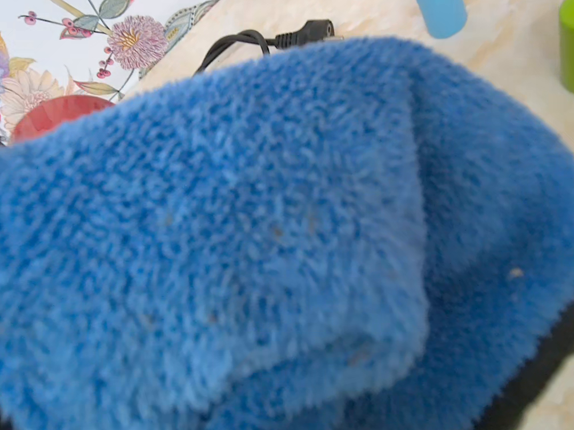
Tell me the depth offset from the point at 449,46 to the point at 117,29. I need it in millimetres. ~229 mm
Of the point at 177,21 and the point at 423,31, which has the smaller depth? the point at 423,31
What's the z-distance of the point at 40,40 from the camera? I need it in millimetres. ~507 mm
What's the camera's distance to the point at 68,58? I need it in millimetres. ~538 mm
Work out how far the point at 449,46 is from the point at 177,21. I need it in millimetres. ~418 mm
How far away does the point at 113,2 sit from the point where this was shot? I need it in millimetres. ~506 mm
